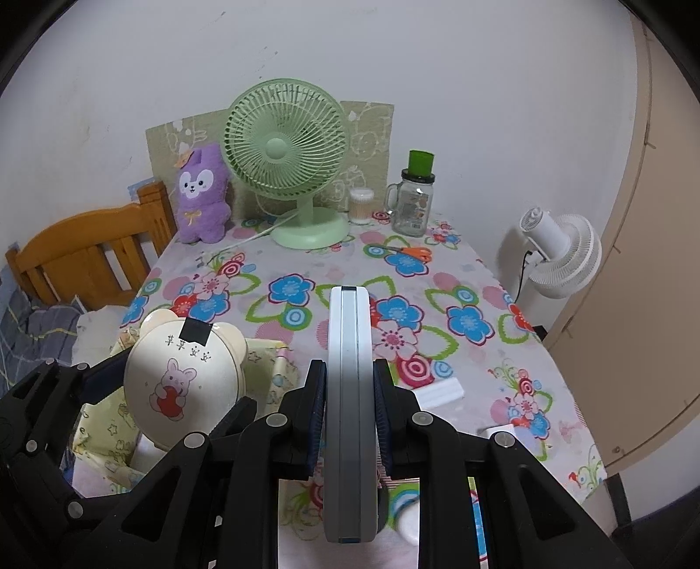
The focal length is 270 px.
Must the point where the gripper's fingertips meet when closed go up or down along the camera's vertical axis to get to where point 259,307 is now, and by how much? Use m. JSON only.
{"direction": "up", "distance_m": 0.025}

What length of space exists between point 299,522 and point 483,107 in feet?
2.811

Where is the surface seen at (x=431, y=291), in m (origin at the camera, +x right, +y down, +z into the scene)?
(0.139, -0.014, 0.437)

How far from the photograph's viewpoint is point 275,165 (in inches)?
14.58

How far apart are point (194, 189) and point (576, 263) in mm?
966

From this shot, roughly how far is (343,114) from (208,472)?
426mm

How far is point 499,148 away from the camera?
1.874ft

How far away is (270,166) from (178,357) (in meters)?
0.348

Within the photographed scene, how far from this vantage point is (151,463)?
19.7 centimetres

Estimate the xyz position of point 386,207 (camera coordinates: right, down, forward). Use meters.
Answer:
(0.101, -0.240, 0.668)

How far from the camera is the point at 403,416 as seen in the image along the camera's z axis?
0.265ft

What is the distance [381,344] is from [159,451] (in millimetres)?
311

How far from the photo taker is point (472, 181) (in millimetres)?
641

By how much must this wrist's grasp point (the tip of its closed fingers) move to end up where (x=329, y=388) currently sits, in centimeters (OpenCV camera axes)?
(-0.9, -0.1, -2.3)

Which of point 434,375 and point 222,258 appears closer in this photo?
point 434,375

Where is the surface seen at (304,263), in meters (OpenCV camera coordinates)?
(-0.079, -0.067, 0.485)

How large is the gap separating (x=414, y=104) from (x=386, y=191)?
0.787ft

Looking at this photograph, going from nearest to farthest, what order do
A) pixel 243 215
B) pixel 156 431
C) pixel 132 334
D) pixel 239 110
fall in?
pixel 156 431
pixel 132 334
pixel 239 110
pixel 243 215

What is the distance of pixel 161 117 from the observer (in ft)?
1.321

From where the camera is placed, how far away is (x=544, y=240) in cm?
59.3

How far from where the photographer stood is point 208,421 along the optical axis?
0.110 meters

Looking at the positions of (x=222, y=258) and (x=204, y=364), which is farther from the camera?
(x=222, y=258)

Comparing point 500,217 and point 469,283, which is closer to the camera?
point 469,283

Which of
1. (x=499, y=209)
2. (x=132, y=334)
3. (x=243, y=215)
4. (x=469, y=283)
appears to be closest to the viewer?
(x=132, y=334)

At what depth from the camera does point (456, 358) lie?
33.8 centimetres

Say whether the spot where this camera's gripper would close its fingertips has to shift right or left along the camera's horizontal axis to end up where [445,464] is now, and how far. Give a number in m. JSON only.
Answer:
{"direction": "right", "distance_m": 0.024}

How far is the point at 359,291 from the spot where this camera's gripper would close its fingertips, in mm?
43
